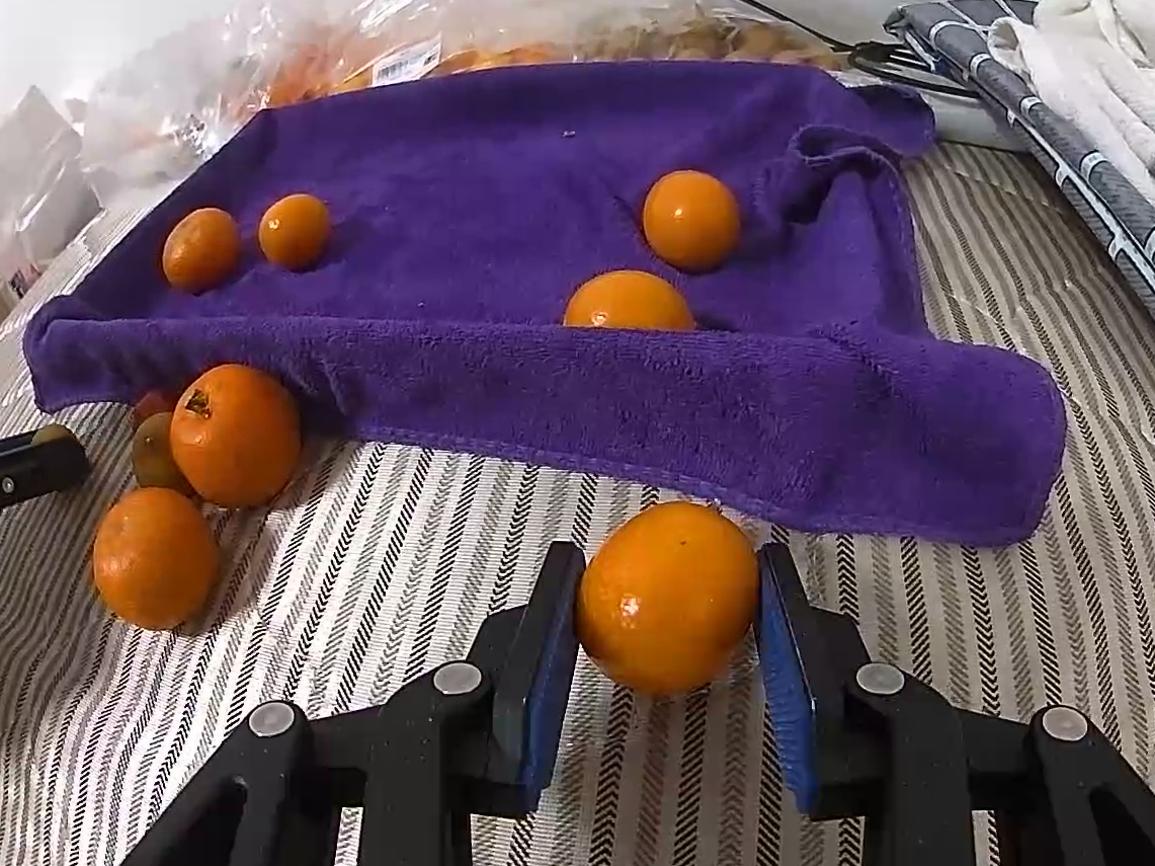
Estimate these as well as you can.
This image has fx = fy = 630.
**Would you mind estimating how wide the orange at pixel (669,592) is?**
~2.9 cm.

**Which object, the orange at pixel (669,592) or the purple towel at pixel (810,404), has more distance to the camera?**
The purple towel.

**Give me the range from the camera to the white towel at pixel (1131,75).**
~17.9 cm.

